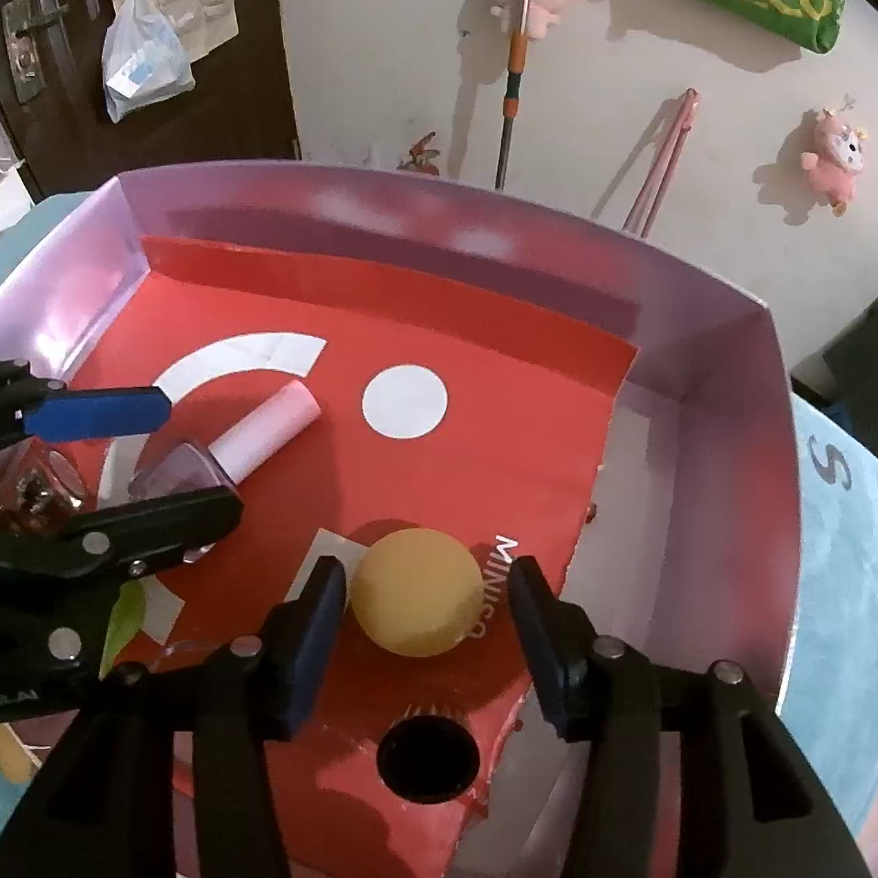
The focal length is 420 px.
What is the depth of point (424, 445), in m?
0.151
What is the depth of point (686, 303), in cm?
11.9
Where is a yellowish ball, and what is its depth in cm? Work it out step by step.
Pixel: (417, 592)
Opposite edges: (353, 580), (483, 605)
Apparent span = √((483 - 353)² + (605 - 580)²) = 132 px
Real span ≈ 3.8 cm
Distance from the camera = focal length × real span / apparent span = 420 × 3.8 / 132 = 12.1 cm
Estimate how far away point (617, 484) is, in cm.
14.8
